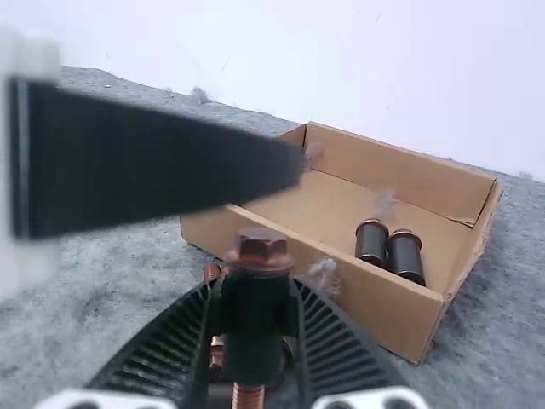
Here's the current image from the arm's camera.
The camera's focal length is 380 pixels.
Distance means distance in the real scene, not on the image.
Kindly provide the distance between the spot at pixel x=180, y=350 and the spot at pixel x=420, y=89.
Roughly 37.5 centimeters.
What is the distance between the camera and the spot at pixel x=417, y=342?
The spot at pixel x=417, y=342 sits about 17.1 centimeters away.
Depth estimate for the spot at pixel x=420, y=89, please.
The depth is 39.0 centimeters.
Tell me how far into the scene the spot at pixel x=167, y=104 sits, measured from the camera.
Roughly 49.2 centimeters.
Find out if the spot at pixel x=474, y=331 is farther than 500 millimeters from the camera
No.
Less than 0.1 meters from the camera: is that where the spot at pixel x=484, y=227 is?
No.
